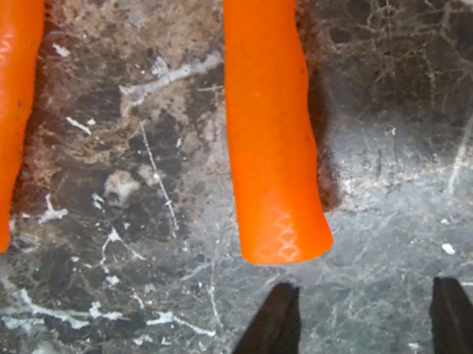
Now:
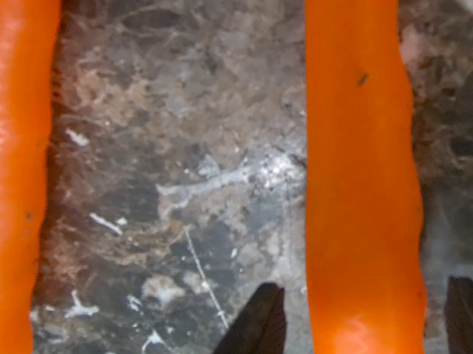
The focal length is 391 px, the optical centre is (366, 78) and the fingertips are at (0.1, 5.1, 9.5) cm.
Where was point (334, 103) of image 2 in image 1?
out of view
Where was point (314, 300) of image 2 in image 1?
[233, 151]
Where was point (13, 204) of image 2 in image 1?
[10, 91]
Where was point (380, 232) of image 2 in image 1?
[274, 82]
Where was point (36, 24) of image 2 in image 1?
out of view
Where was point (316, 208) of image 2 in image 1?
[230, 67]
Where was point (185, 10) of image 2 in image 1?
out of view
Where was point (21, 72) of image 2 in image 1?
out of view
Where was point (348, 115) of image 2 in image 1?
out of view
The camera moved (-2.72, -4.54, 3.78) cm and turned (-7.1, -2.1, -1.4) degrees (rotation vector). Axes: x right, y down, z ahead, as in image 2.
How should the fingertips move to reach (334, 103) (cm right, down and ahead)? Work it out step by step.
In image 1: out of view, so can't triangulate
Estimated depth ≈ 7.6 cm
Right of the camera = (x - centre x) * depth / focal length = (334 - 366) * 7.6 / 391 = -0.6 cm
Down from the camera = (y - centre y) * depth / focal length = (103 - 78) * 7.6 / 391 = 0.5 cm
From the fingertips = (right, down, depth) - fingertips = (-0.6, 0.5, 7.6) - (0.1, 5.1, 9.5) = (-0.7, -4.6, -1.9) cm
Would closing now pinch that exact spot? no
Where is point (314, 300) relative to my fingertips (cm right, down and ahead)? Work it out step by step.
In image 1: (233, 151)
Lens distortion: small
Corrected for the turn = (233, 151) rotated by (7.1, 2.1, 1.4) degrees = (250, 98)
Shift in y = 98 - 300 = -202 px
Pixels from centre = 98 - 78 = 20 px
Depth = (focal length * move down - pixels from centre * move ahead) / shift = (391 * (-4.54) - 20 * 3.78) / (-202) = (-1775.14 - 75.6) / (-202) = -1850.74 / (-202) = 9.2 cm
Right of the camera ≈ -1.2 cm
Down from the camera ≈ 4.9 cm
From the fingertips = (right, down, depth) - fingertips = (-1.2, 4.9, 9.2) - (0.1, 5.1, 9.5) = (-1.3, -0.2, -0.3) cm
Would closing now pinch that exact spot? yes
